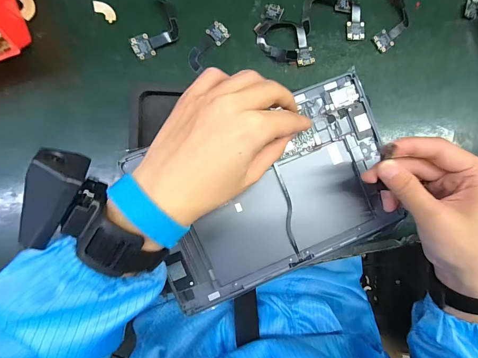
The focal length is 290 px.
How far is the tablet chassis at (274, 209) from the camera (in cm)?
30.7
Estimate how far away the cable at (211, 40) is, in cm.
31.5
